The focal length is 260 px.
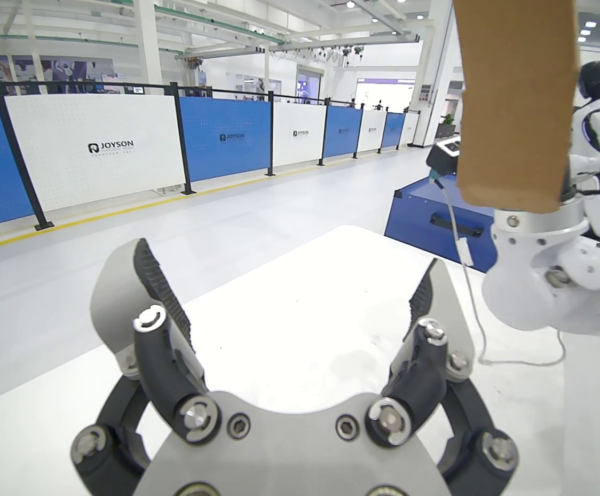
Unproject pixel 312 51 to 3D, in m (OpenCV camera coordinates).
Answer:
(0.291, -4.512, 5.747)

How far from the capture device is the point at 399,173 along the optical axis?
4564 millimetres

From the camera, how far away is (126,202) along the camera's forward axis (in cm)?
268.4

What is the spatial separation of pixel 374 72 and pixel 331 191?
4.681 metres

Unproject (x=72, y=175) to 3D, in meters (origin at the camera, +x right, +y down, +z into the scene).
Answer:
(-2.086, -0.671, 2.188)

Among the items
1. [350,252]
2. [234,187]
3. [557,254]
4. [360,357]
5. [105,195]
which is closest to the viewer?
[557,254]

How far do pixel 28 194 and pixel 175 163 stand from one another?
4.433 feet

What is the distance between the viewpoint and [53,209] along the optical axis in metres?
2.175

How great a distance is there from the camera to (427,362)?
7.6 cm

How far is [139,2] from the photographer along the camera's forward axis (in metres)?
2.034

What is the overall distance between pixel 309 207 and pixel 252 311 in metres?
2.489

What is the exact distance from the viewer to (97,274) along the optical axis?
1.616 meters

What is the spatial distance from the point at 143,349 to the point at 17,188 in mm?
3017

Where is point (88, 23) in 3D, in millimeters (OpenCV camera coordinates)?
(-3873, -4125, 4168)

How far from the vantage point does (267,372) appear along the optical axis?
37.7 cm

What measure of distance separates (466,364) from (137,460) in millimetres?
101

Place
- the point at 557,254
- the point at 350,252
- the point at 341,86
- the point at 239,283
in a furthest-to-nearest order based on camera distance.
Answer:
the point at 341,86 → the point at 350,252 → the point at 239,283 → the point at 557,254

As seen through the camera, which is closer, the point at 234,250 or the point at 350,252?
the point at 350,252

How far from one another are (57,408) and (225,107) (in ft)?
10.950

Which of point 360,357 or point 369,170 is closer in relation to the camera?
point 360,357

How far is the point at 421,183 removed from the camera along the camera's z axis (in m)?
0.958

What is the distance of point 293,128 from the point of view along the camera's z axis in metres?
3.841

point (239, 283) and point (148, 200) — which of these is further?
point (148, 200)
